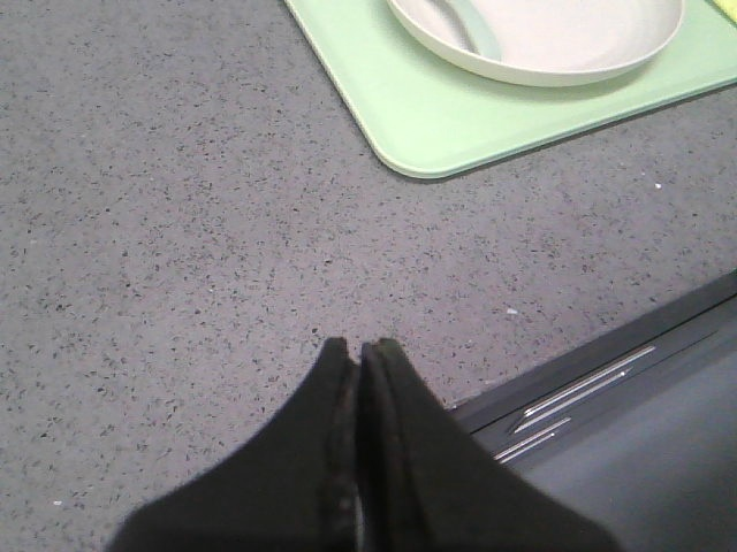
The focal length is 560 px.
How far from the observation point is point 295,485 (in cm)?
6.6

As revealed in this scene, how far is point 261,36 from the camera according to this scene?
0.407 m

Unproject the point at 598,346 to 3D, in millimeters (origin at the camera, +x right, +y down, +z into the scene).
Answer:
(119, 50, 295)

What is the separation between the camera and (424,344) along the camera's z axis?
0.283 metres

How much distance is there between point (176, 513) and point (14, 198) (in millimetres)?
319

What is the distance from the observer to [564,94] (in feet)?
1.262

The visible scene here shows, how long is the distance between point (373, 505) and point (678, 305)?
0.278m

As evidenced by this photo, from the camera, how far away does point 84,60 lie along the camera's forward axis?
1.261ft

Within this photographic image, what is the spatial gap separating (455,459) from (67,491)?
0.741 ft

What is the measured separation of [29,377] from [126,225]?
90mm

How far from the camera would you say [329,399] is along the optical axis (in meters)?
0.090

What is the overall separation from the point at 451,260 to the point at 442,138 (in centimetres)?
8.9

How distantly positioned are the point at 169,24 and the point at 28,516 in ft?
1.064

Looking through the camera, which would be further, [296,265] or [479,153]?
[479,153]

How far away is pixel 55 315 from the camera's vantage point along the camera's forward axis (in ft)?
0.923

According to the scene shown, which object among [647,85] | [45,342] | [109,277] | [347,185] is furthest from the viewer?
[647,85]

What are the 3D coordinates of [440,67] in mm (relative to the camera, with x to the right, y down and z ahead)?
(49, -127, 393)

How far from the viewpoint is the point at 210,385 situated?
266 millimetres

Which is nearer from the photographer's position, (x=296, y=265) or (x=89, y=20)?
(x=296, y=265)

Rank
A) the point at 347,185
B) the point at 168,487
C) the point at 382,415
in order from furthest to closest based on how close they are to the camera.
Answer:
the point at 347,185 > the point at 168,487 > the point at 382,415

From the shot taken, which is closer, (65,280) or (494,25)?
(65,280)

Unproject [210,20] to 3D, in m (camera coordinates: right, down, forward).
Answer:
(-0.116, -0.168, 0.415)

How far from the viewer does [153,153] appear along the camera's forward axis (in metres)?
0.342
